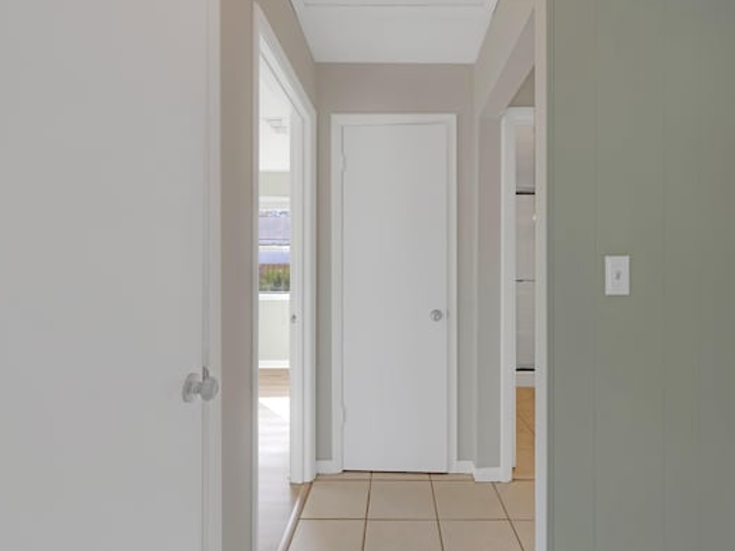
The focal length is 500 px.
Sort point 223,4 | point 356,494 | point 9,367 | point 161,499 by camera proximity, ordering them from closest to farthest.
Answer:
1. point 9,367
2. point 161,499
3. point 223,4
4. point 356,494

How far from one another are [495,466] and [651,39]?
2.27 m

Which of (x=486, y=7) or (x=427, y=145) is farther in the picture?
(x=427, y=145)

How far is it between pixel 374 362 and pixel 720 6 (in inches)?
88.9

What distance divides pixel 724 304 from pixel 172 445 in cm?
151

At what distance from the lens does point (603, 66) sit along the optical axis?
141 centimetres

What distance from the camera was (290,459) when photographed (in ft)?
9.40

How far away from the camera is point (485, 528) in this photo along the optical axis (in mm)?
2310

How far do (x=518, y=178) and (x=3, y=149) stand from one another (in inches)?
161

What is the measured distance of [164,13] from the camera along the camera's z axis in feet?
3.41

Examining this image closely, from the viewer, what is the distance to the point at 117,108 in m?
0.88

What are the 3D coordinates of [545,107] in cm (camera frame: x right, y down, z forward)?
(52, -49, 143)

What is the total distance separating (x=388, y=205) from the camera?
2.92 m

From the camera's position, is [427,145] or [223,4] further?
[427,145]

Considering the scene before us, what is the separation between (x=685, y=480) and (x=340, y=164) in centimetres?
224

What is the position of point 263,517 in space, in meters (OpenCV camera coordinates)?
(-0.48, 1.14, 2.40)

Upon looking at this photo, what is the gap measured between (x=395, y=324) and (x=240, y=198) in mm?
1589

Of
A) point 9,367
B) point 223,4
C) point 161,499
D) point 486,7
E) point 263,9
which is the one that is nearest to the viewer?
point 9,367

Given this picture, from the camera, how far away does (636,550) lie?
4.63 feet

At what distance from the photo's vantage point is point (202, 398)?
118 cm

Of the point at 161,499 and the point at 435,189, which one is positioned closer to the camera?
the point at 161,499

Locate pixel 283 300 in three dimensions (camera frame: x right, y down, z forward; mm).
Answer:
(-936, 280, 5699)

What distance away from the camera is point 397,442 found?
116 inches
